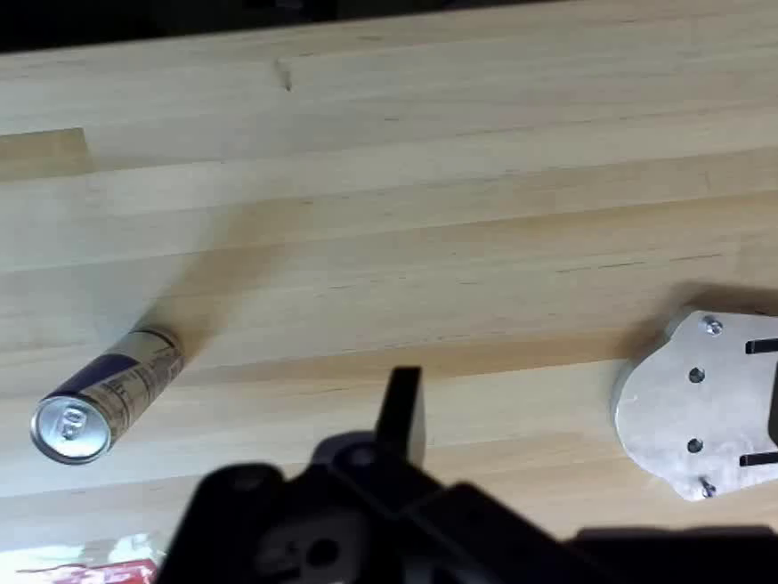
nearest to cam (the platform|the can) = The can.
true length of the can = 13.6 centimetres.
